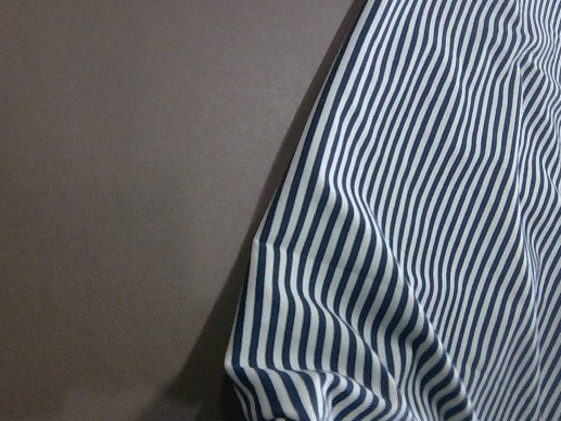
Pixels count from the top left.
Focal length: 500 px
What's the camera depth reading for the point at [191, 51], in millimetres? 187 millimetres.
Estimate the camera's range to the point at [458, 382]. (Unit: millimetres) 222 millimetres.
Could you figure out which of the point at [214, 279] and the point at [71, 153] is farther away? The point at [214, 279].
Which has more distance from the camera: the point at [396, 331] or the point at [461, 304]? The point at [461, 304].
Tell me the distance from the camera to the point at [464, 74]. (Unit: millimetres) 271 millimetres.
